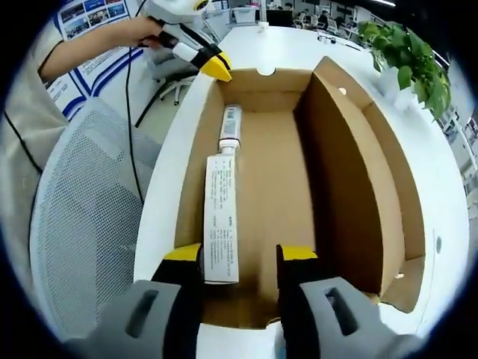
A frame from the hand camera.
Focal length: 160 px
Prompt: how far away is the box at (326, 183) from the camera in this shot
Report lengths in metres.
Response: Approx. 0.176 metres

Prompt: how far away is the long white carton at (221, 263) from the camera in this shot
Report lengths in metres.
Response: Approx. 0.105 metres

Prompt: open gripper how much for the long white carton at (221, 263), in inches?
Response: Approx. 1.0 inches

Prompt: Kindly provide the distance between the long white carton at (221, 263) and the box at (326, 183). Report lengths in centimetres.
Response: Approx. 15.2 centimetres

